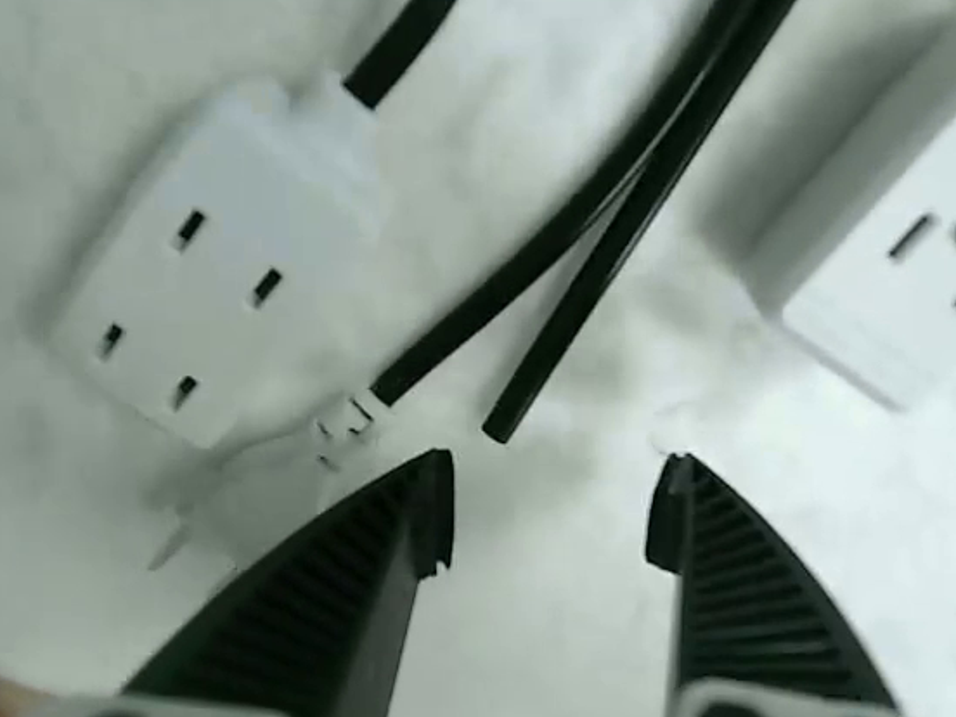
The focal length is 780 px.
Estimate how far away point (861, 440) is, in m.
0.135
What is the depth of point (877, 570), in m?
0.147
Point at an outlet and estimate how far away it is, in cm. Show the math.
Position in the image: (250, 220)
Opposite edges: (134, 408), (338, 82)
Apparent size = sqrt((338 - 134)**2 + (408 - 82)**2) = 385 px
Real size ~ 5.7 cm
Depth = focal length * real size / apparent size = 780 * 5.7 / 385 = 11.5 cm
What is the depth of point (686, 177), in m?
0.115
